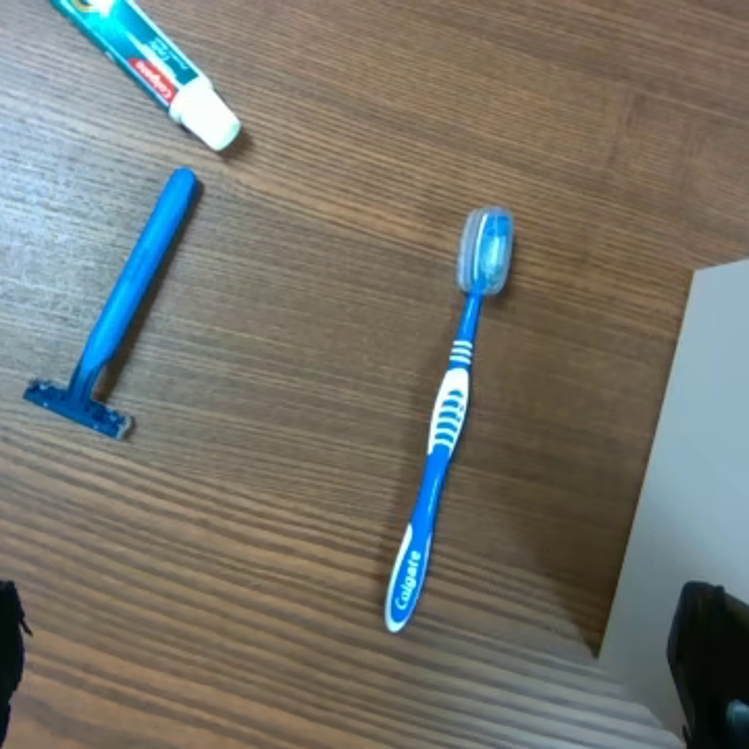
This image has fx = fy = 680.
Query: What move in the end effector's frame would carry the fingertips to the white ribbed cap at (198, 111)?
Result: 6.0 cm to the left / 4.9 cm up / 21.5 cm forward
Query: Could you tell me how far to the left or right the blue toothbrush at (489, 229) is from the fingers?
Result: 5.7 cm to the right
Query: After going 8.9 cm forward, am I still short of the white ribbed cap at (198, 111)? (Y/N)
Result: Y
